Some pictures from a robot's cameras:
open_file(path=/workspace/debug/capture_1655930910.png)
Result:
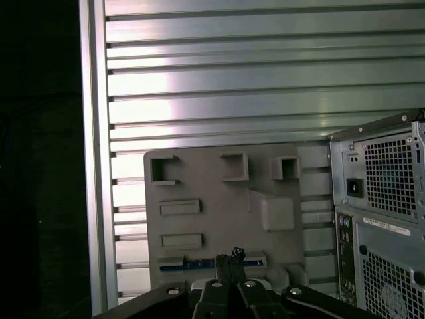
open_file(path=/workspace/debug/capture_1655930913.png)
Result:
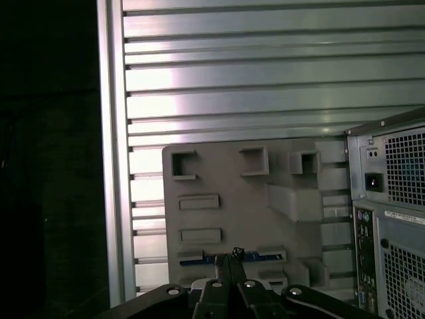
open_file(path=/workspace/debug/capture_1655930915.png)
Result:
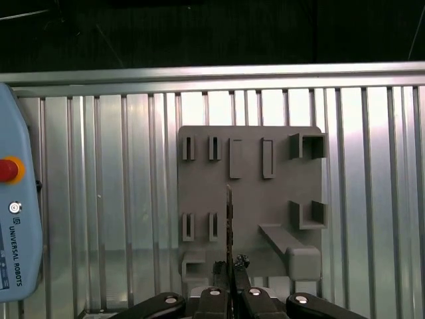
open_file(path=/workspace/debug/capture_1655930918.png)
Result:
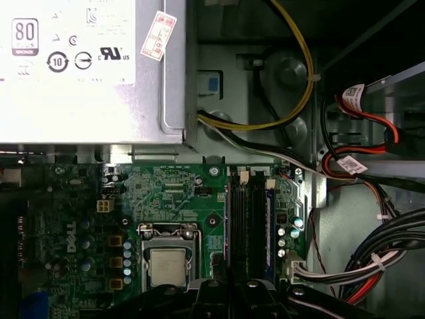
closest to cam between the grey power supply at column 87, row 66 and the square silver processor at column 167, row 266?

grey power supply

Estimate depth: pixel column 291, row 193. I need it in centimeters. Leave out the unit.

22.9

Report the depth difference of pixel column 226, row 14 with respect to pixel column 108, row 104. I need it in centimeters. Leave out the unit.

9.4

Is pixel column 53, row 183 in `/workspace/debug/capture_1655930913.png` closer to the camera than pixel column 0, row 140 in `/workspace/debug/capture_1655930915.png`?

no

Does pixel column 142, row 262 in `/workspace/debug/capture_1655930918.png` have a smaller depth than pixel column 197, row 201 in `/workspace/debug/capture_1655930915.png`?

yes

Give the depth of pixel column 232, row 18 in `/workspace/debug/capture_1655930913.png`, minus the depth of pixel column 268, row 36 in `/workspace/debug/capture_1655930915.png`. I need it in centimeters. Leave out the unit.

-80.2

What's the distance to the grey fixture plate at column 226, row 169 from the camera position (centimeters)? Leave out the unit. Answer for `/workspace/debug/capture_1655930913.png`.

36.9

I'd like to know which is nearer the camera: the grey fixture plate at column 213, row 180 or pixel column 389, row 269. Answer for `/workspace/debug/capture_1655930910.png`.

pixel column 389, row 269

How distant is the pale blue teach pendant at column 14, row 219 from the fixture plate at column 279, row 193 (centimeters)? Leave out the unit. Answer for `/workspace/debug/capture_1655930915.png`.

35.9

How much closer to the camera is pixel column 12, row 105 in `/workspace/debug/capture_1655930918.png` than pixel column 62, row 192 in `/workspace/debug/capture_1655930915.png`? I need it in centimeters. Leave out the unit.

29.3

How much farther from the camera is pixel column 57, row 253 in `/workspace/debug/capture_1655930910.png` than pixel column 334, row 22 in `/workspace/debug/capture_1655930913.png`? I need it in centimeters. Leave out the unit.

77.9

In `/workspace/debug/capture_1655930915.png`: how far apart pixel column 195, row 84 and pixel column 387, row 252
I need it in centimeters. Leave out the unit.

37.8

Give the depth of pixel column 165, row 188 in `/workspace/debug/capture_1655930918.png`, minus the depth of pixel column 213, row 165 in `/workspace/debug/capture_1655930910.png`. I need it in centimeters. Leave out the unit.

-14.2

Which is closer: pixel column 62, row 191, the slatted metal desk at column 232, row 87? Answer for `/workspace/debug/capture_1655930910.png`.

slatted metal desk at column 232, row 87

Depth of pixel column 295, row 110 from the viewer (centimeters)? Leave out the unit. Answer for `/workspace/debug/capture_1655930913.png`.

38.0

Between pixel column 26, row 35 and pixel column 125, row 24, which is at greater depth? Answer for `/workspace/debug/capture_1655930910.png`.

pixel column 26, row 35

